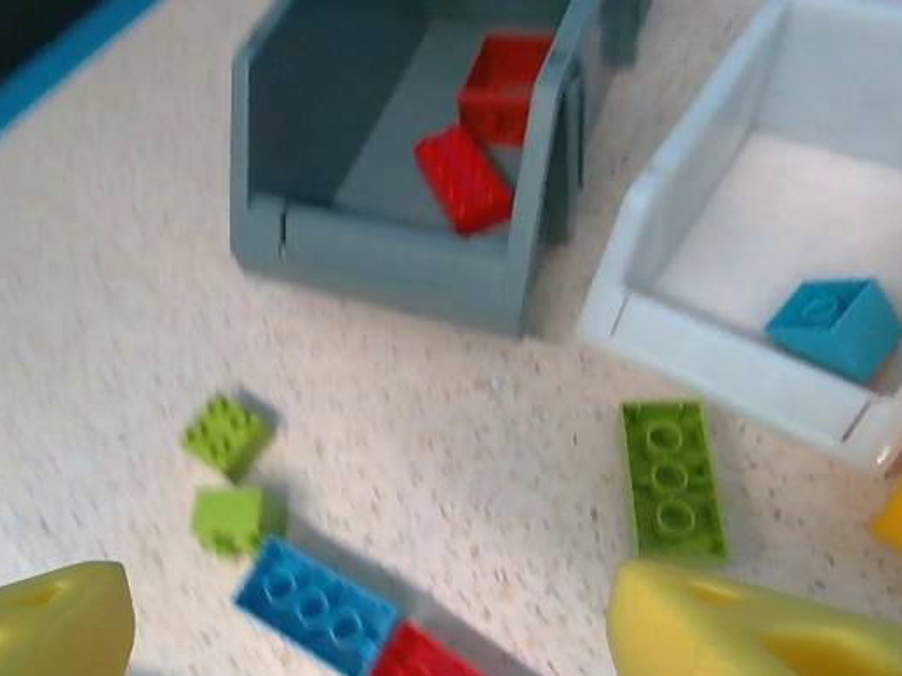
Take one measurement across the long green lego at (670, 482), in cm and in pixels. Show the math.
Physical size ≈ 3.1 cm
Endpoints: (630, 486), (715, 479)
Size in pixels = √((715 - 630)² + (486 - 479)²) = 85 px
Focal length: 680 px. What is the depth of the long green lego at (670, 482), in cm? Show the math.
Distance from the camera = focal length × physical size / size in pixels = 680 × 3.1 / 85 = 24.8 cm
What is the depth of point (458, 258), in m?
0.289
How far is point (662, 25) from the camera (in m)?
0.419
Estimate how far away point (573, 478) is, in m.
0.292
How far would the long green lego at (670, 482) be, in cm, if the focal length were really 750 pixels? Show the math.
Distance from the camera = focal length × physical size / size in pixels = 750 × 3.1 / 85 = 27.4 cm
